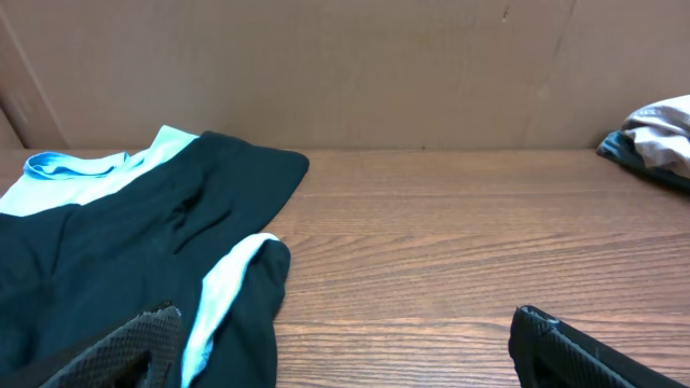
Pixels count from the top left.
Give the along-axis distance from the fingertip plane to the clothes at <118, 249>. About 19.6 centimetres
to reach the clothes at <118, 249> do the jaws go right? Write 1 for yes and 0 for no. 0
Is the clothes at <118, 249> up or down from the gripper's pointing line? Down
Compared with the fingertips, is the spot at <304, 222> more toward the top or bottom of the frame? Top
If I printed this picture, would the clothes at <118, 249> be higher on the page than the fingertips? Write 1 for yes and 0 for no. 1
